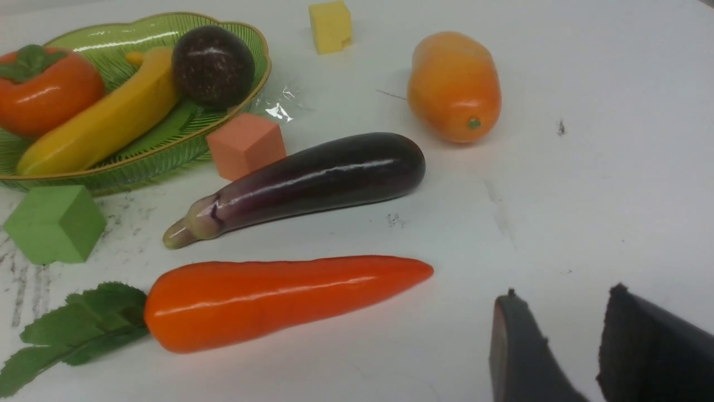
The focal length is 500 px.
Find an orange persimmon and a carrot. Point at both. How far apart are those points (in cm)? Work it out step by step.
Orange persimmon: pixel (454, 87), depth ≈ 33.6 cm
Carrot: pixel (219, 303), depth ≈ 24.8 cm
Difference in the image plane ≈ 18.2 cm
Depth difference = 33.6 − 24.8 = 8.8 cm
Distance = √(difference in the image plane² + depth difference²) = √(18.2² + 8.8²) = 20.2 cm
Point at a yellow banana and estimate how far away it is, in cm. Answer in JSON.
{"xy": [130, 110], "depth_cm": 37.9}
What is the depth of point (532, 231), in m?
0.307
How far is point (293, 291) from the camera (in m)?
0.257
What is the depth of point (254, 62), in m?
0.415
